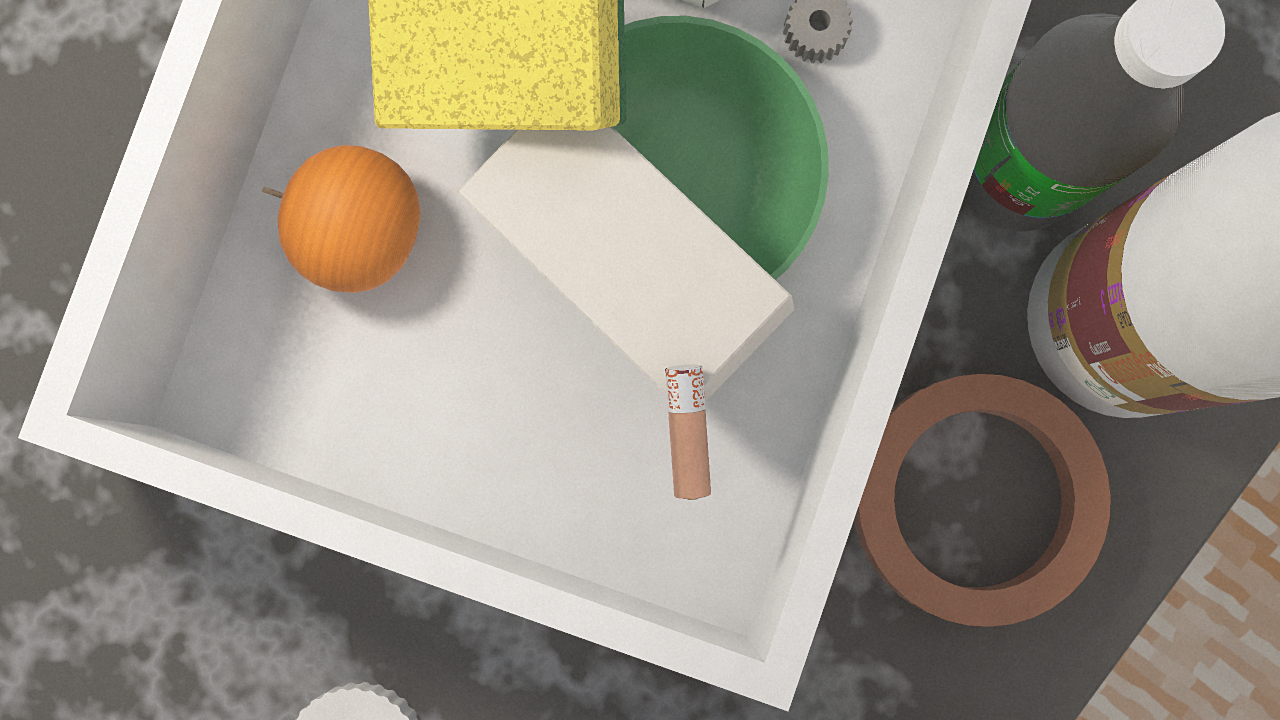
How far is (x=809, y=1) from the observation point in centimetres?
77.1

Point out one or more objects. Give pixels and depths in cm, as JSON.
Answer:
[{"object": "battery", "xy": [688, 431], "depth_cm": 67.9}, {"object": "gear", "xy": [815, 39], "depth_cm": 76.9}]

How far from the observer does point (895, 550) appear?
2.466 ft

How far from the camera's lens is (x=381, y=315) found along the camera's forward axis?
2.561ft

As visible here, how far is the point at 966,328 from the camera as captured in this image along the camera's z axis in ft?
2.567

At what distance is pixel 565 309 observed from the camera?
0.780 meters

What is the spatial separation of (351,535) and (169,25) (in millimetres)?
272

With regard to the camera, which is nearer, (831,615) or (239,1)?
(239,1)

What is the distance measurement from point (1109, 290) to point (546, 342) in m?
0.250

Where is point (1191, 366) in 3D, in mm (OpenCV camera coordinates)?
(185, 2, 601)

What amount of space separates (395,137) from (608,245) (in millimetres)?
137

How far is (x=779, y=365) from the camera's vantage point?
30.65 inches

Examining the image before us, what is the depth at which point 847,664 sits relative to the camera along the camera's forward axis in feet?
2.533

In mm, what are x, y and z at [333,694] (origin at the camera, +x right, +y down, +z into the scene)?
(-128, 140, 748)

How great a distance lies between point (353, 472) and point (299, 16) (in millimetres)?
200

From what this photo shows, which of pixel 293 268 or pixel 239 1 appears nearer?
pixel 239 1

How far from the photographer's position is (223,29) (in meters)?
0.686
